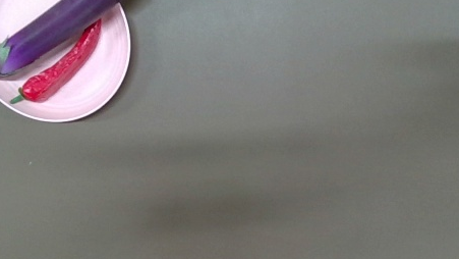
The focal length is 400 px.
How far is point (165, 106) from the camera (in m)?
0.525
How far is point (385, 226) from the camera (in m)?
0.571
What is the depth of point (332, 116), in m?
0.533
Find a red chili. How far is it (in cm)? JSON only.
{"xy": [43, 84], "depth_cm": 48.9}
